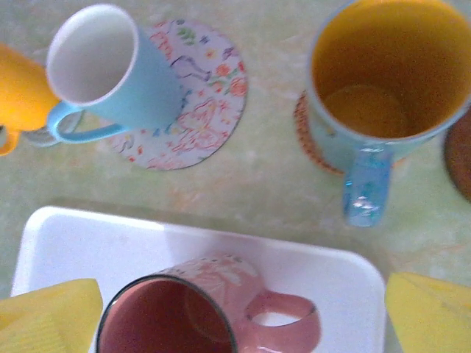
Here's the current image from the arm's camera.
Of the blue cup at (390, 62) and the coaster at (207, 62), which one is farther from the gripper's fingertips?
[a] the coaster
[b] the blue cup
a

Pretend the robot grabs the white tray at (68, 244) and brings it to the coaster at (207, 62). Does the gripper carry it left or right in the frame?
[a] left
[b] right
b

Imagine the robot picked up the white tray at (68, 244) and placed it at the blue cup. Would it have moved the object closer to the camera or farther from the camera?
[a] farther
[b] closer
b

